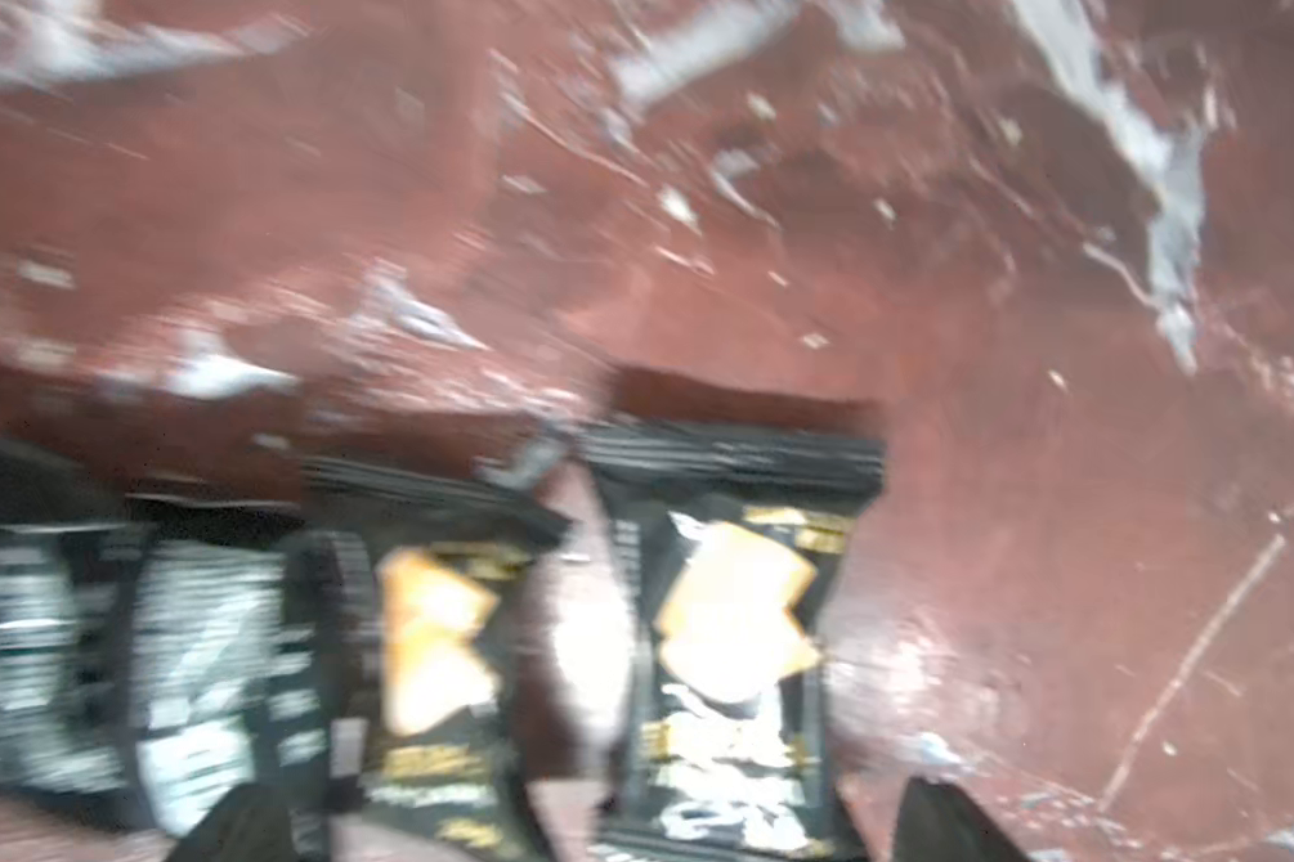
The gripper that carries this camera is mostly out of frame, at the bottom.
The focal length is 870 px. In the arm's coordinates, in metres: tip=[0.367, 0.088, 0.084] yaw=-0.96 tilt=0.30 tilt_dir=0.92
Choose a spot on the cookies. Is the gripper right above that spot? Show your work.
Cookies: pixel (734, 643)
Where the gripper would land: (627, 564)
Gap right in the image ≈ 0.019 m
Gap up in the image ≈ -0.012 m
Image right, in the arm's axes = (cos(yaw), sin(yaw)) = (cos(-0.96), sin(-0.96)) = (0.574, -0.819)
Image up, in the arm's axes = (-sin(yaw), cos(yaw)) = (0.819, 0.574)
Move = gap right * image right + gap up * image up = 0.019 * (0.574, -0.819) + (-0.012) * (0.819, 0.574) = (0.001, -0.022) m
Target = tip + move = (0.367, 0.088) + (0.001, -0.022) = (0.368, 0.066) m
Distance to move = sqrt(0.001^2 + (-0.022)^2) = 0.022 m
Lined up (within 0.02 m)? 0.022 >= 0.02, so no
